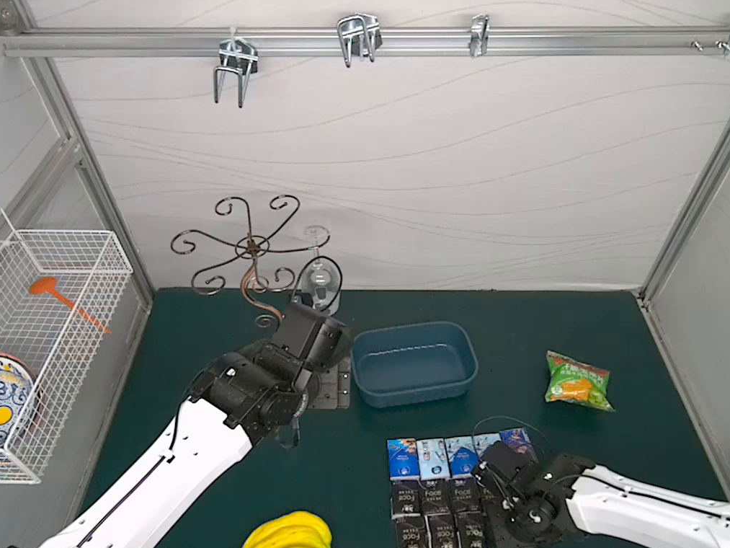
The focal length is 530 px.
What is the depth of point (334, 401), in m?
0.675
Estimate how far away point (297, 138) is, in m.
0.962
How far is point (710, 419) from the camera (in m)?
1.074
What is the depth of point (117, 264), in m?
0.786
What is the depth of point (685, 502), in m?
0.519
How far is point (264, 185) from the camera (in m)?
1.053
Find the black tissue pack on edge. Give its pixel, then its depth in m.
(411, 533), 0.856 m
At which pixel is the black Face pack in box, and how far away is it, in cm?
(470, 526), 86.5 cm
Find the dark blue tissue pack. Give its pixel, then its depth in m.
(402, 453), 0.944 m
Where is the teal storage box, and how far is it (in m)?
(403, 365), 1.105 m
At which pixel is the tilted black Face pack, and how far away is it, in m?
(443, 529), 0.863 m
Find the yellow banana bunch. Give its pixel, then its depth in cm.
(292, 533), 81.7 cm
